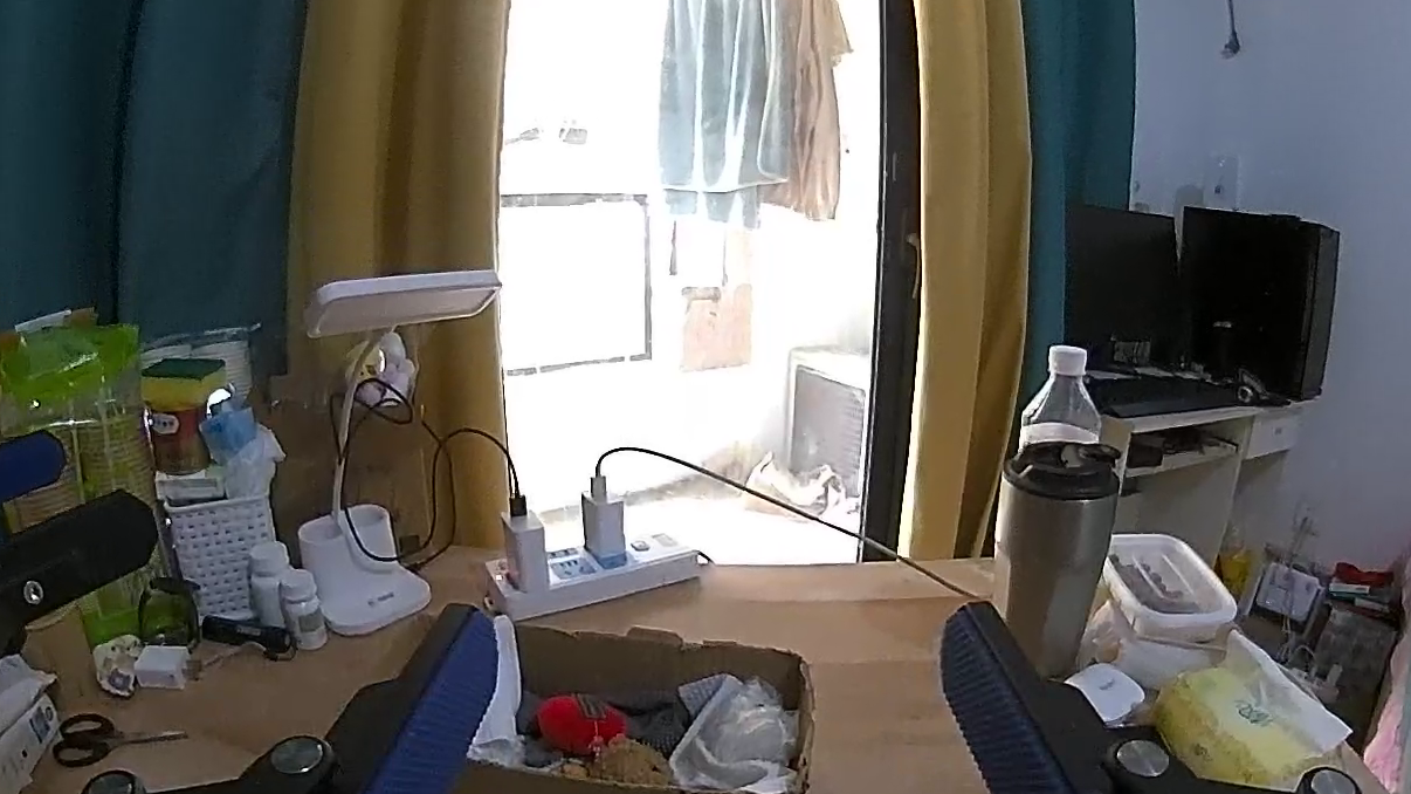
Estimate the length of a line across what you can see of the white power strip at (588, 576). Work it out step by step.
Real size ≈ 19.6 cm
Edges: (485, 593), (699, 559)
Size in the image = √((699 − 485)² + (593 − 559)²) = 217 px
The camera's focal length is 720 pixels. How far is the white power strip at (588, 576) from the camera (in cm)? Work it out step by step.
Depth = focal length × real size / size in the image = 720 × 19.6 / 217 = 65.0 cm
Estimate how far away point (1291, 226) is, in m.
1.329
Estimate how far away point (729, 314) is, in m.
2.125
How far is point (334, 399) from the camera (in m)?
0.574
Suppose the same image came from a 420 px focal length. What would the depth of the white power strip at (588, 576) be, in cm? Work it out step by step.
Depth = focal length × real size / size in the image = 420 × 19.6 / 217 = 37.9 cm
